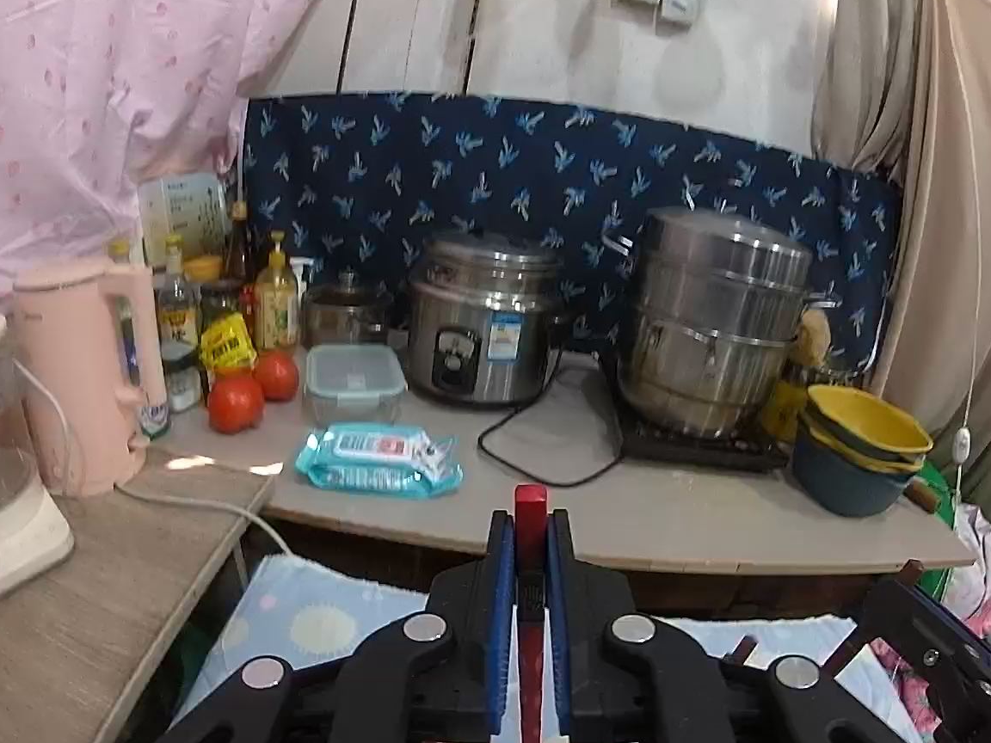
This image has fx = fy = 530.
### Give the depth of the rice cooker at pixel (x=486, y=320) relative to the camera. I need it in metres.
Around 0.790 m.

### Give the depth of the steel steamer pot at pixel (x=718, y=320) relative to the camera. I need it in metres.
Around 0.701 m.

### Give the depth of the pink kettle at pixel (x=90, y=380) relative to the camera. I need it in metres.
Around 0.412 m.

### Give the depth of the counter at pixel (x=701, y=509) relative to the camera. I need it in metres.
Around 0.690 m.

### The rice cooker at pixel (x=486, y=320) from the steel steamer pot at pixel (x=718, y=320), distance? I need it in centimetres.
It comes to 34.0 cm.

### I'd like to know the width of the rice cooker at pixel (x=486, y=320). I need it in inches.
It's about 8.7 in across.

